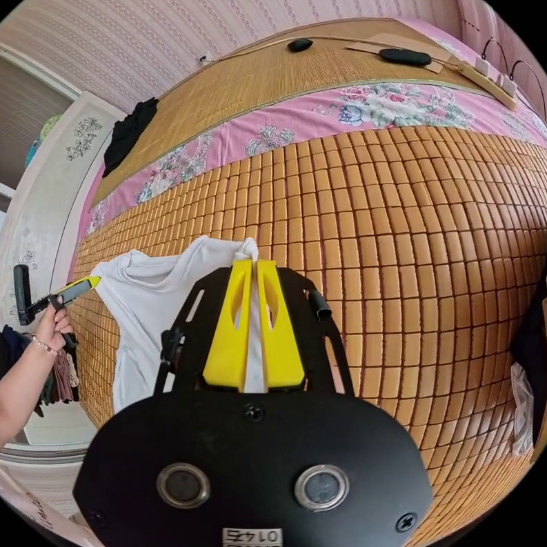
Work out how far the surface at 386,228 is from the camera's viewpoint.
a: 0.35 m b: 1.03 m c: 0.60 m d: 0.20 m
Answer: d: 0.20 m
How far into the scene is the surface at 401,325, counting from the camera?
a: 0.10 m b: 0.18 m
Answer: b: 0.18 m
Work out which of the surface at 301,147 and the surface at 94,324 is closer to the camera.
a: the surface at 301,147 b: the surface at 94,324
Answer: a: the surface at 301,147
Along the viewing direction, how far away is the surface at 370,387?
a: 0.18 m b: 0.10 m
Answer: a: 0.18 m
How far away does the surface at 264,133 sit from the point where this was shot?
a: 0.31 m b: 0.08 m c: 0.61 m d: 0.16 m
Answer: a: 0.31 m
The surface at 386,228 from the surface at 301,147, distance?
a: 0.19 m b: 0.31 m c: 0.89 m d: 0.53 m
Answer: a: 0.19 m
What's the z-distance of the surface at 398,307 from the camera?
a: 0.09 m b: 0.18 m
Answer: b: 0.18 m
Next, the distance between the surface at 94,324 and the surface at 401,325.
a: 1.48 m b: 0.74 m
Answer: b: 0.74 m
